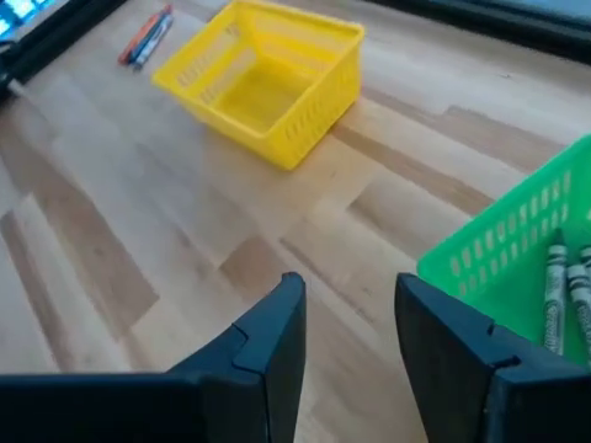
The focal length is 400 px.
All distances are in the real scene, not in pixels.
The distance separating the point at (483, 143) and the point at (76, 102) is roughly 45.6 cm.
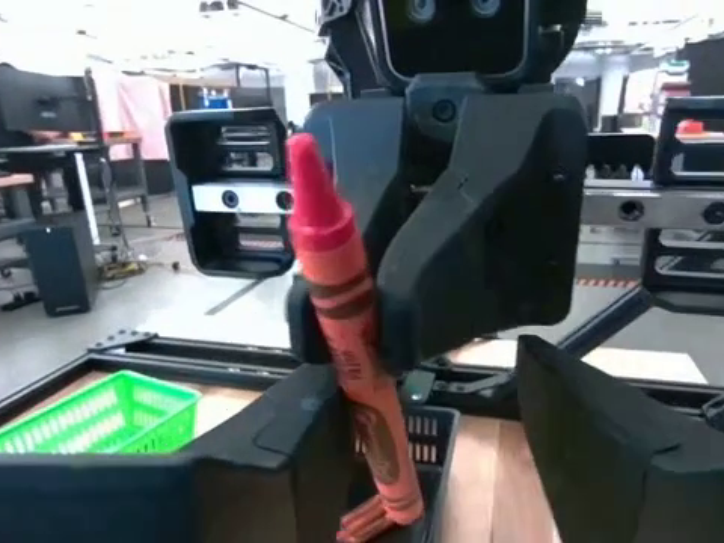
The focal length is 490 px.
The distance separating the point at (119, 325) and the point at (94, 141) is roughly 189.8 cm.
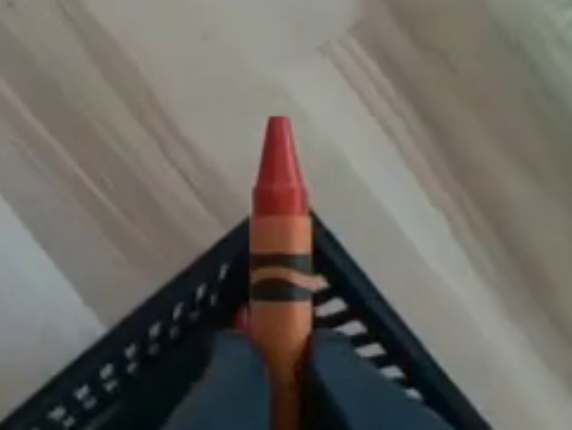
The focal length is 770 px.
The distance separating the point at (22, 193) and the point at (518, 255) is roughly 15.4 cm.
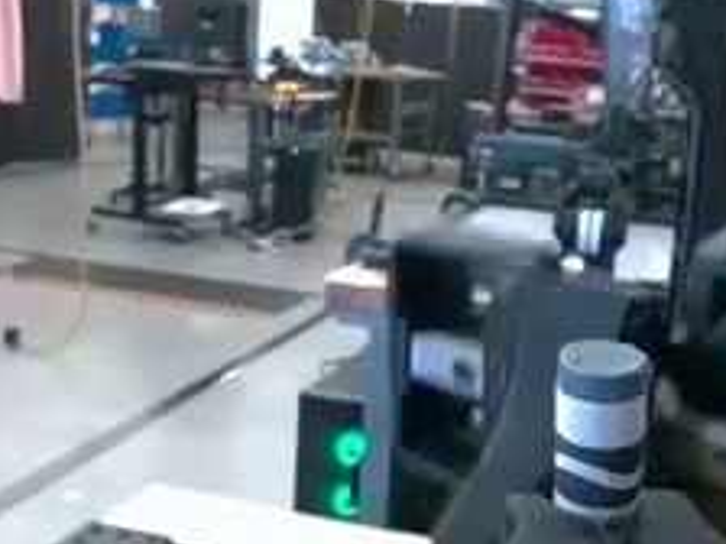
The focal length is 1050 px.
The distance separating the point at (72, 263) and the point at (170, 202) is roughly 77.6 cm.
